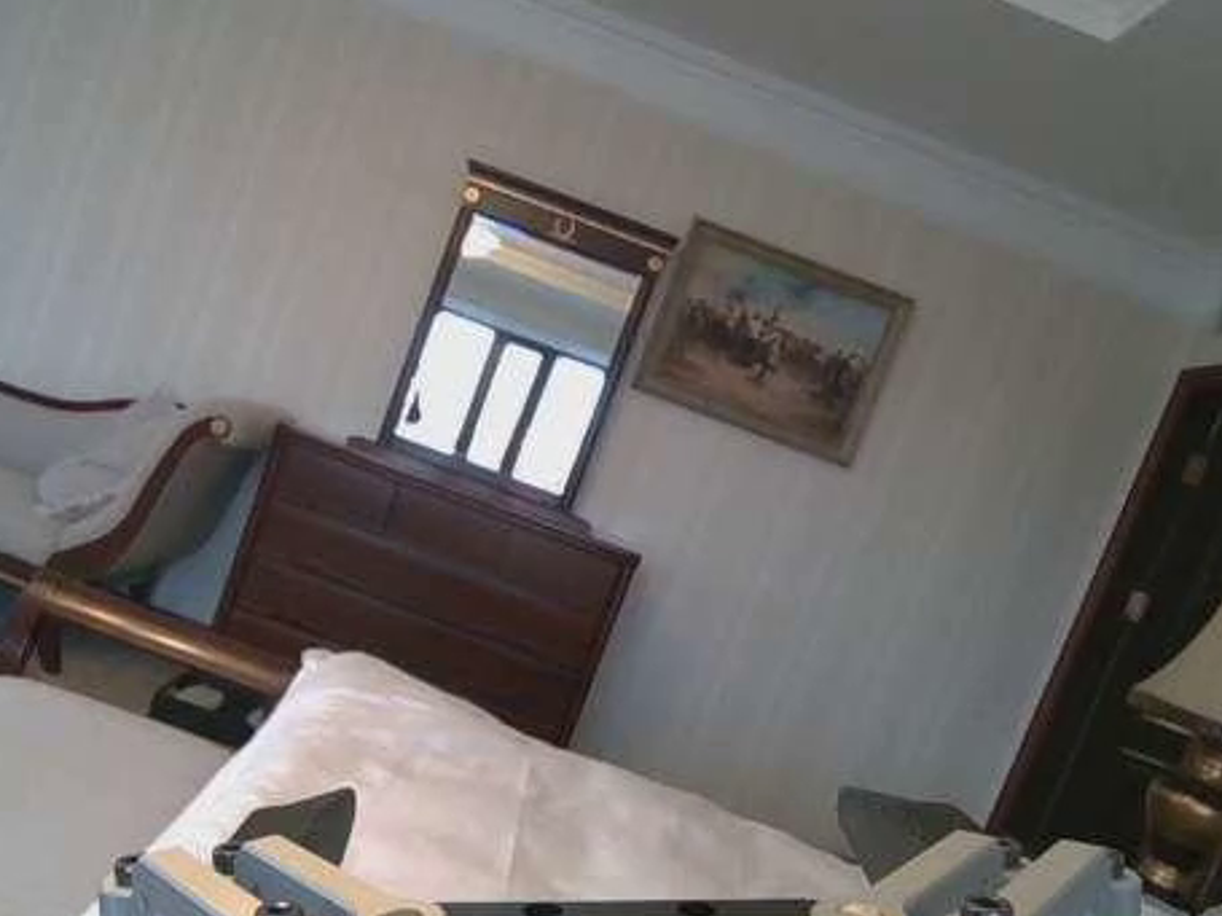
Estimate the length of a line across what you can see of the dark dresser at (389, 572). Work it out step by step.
Real span ≈ 114.7 cm
Edge pixels: (248, 524), (606, 646)
Span in the image = √((606 − 248)² + (646 − 524)²) = 378 px
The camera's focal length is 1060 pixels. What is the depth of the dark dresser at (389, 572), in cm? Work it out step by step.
Distance from the camera = focal length × real span / span in the image = 1060 × 114.7 / 378 = 321.6 cm
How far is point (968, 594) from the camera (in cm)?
370.6
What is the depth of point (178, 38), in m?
3.504
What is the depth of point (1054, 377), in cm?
363.8
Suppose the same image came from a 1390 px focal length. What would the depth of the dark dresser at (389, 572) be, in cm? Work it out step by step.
Distance from the camera = focal length × real span / span in the image = 1390 × 114.7 / 378 = 421.8 cm
